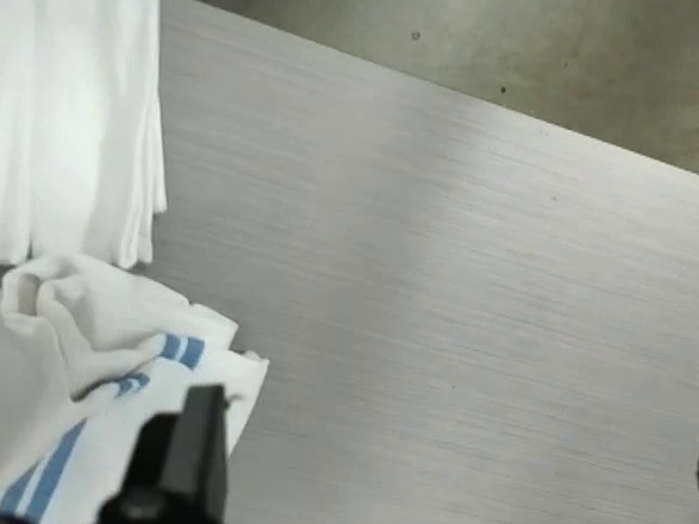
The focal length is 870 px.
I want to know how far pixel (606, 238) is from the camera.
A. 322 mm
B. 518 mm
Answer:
B
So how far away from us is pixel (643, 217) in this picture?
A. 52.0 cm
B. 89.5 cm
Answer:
A
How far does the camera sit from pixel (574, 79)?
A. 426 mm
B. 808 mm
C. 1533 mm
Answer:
C
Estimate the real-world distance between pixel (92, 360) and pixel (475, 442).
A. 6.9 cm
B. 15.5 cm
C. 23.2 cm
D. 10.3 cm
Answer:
C
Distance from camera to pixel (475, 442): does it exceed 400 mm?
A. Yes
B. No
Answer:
A
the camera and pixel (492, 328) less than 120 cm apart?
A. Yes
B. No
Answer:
A
